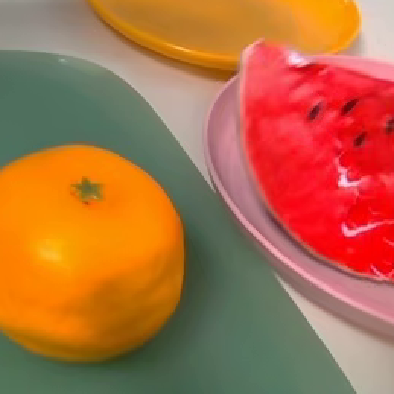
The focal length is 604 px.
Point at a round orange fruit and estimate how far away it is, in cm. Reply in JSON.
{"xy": [82, 250], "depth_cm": 17.6}
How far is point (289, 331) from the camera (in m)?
0.23
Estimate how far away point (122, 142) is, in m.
0.30
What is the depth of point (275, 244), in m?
0.26
